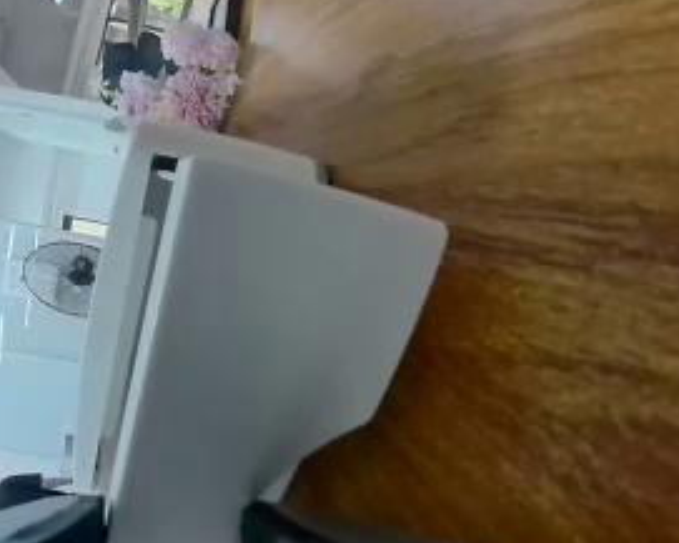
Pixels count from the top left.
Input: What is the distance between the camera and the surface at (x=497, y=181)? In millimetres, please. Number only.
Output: 103
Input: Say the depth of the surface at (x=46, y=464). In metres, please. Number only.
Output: 2.507
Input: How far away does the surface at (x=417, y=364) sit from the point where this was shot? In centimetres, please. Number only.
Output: 11.3
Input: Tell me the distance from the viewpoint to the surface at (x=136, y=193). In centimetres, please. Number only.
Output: 12.3
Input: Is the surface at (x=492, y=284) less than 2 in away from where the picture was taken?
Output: No
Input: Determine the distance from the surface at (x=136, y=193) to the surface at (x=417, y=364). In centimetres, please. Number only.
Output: 10.8
